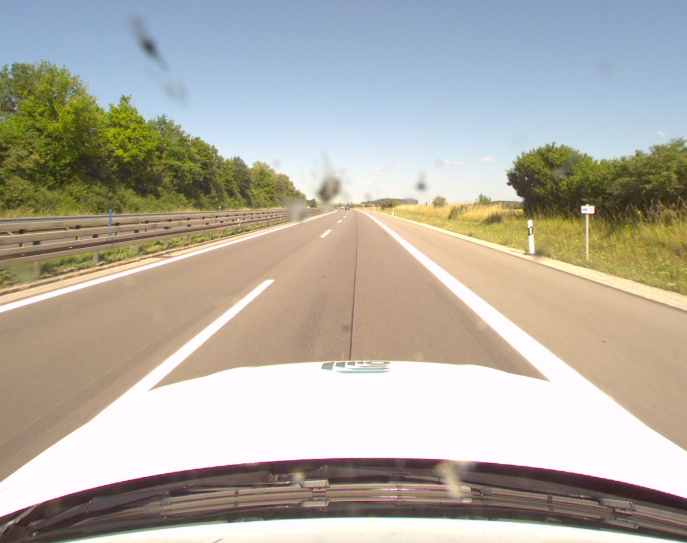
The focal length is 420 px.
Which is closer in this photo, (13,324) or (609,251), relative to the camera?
(13,324)

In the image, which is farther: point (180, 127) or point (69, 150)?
point (180, 127)

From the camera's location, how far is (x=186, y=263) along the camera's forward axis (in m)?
11.6

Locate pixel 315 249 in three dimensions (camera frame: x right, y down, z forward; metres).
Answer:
(-1.00, -0.81, 14.92)

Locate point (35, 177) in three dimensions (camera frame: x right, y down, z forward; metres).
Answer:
(-25.03, -7.65, 33.86)

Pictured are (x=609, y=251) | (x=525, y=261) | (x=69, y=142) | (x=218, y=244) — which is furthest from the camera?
(x=69, y=142)

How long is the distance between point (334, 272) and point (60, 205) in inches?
1377

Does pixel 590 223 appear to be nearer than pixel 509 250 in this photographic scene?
No

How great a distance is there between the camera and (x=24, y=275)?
28.7ft

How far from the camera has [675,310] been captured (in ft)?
19.7

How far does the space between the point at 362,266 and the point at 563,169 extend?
13.9 m

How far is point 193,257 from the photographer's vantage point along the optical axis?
13.2 metres

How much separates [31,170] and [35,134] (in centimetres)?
295

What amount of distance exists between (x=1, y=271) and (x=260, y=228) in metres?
19.4

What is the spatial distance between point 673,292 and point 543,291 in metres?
2.36

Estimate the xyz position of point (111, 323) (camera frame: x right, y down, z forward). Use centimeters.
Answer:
(-309, 65, 585)

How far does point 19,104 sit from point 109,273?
36.1 meters

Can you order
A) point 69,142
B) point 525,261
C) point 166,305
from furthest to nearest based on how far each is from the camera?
point 69,142 > point 525,261 > point 166,305

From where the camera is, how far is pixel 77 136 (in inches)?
1472

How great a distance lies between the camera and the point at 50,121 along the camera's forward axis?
1482 inches

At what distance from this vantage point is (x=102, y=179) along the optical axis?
141ft

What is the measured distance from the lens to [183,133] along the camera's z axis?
191 feet

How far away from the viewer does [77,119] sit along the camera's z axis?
120ft
